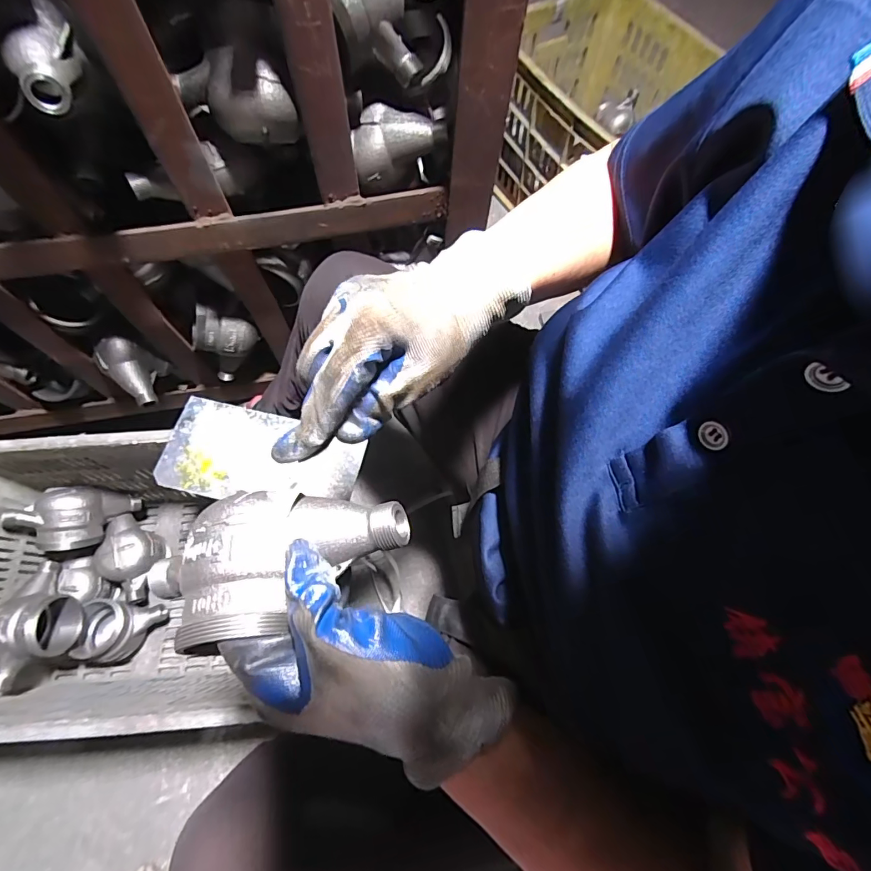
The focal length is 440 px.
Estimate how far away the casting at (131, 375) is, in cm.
64.3
